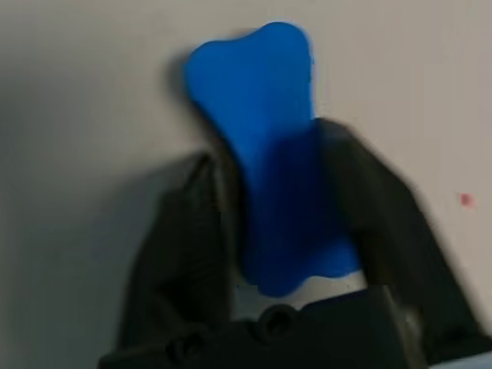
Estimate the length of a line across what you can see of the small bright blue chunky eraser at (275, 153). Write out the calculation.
Physical span ≈ 7.1 cm
Opposite edges: (239, 38), (314, 275)
Span in pixels = √((314 − 239)² + (275 − 38)²) = 249 px
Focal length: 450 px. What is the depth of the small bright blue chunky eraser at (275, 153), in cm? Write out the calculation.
Distance = focal length × physical span ÷ span in pixels = 450 × 7.1 ÷ 249 = 12.8 cm
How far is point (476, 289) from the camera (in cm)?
15.3
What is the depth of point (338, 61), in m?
0.157
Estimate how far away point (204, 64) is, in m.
0.132
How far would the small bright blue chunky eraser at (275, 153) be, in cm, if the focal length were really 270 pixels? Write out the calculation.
Distance = focal length × physical span ÷ span in pixels = 270 × 7.1 ÷ 249 = 7.7 cm
